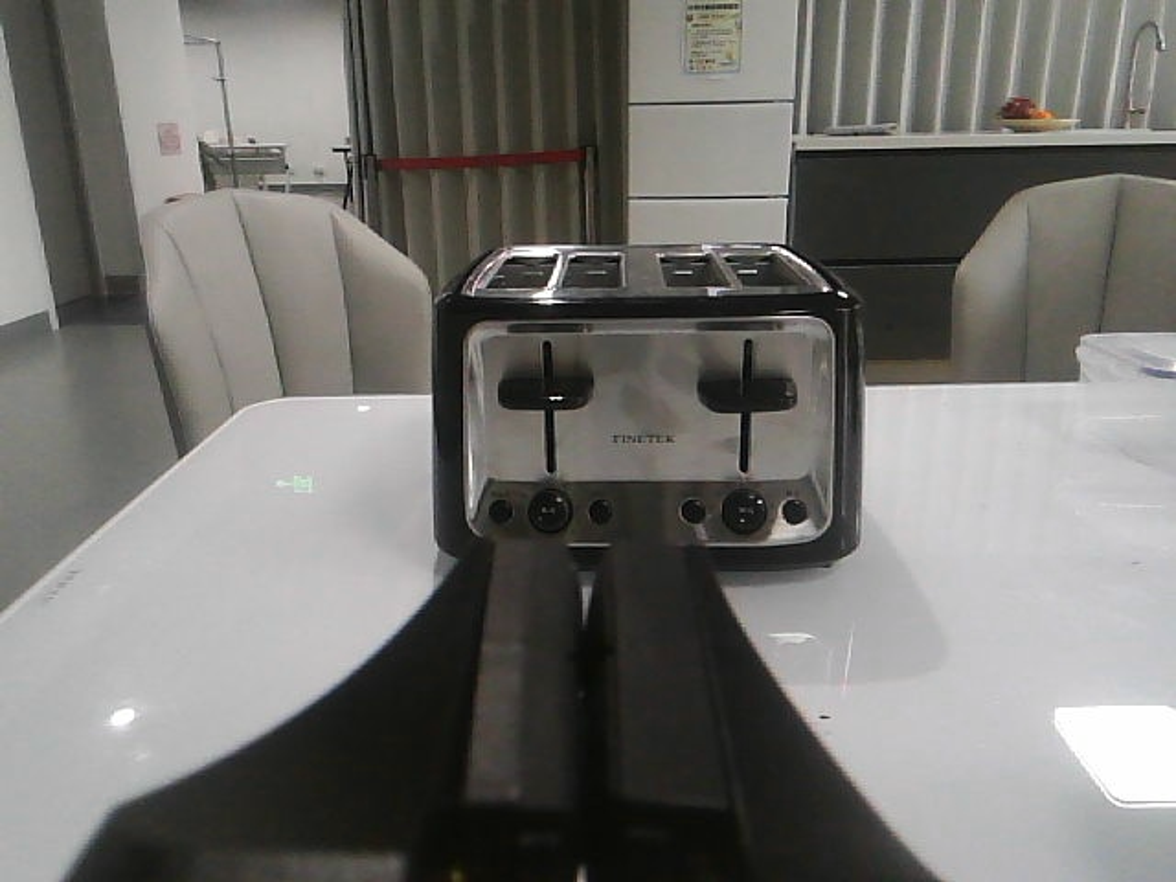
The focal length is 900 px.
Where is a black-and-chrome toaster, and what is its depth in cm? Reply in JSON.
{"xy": [664, 394], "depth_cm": 52.2}
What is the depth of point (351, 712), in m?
0.077
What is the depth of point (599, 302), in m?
0.513
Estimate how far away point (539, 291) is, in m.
0.542
